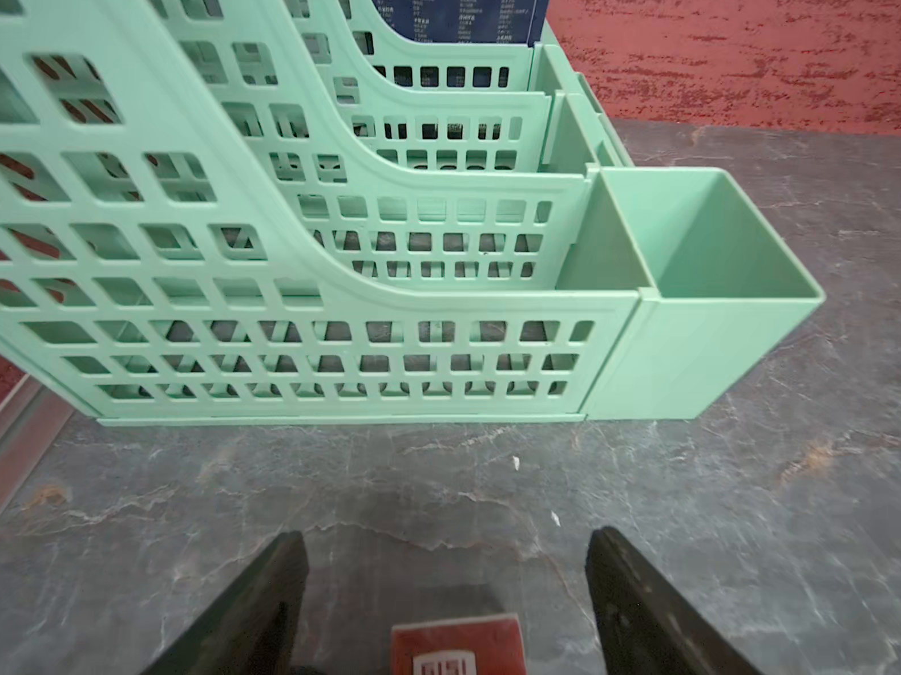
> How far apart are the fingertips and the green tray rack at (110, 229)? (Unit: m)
The fingertips are 0.135 m from the green tray rack at (110, 229).
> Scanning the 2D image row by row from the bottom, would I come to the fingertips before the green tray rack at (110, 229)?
Yes.
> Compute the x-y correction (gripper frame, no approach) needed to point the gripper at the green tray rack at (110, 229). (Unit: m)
The sideways and vertical offset from the gripper's axis to the green tray rack at (110, 229) is 0.106 m to the left and 0.060 m up.
